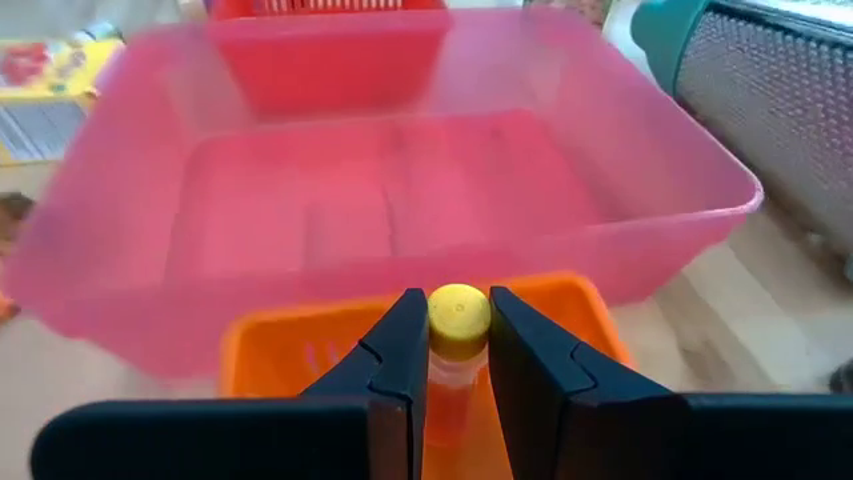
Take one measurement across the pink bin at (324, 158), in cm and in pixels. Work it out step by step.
Real size ~ 25.1 cm
Edges: (26, 228), (686, 114)
Size in the image = sqrt((686 - 26)**2 + (228 - 114)**2) = 670 px
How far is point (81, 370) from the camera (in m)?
0.172
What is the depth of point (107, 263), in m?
0.162
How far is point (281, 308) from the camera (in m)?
0.129
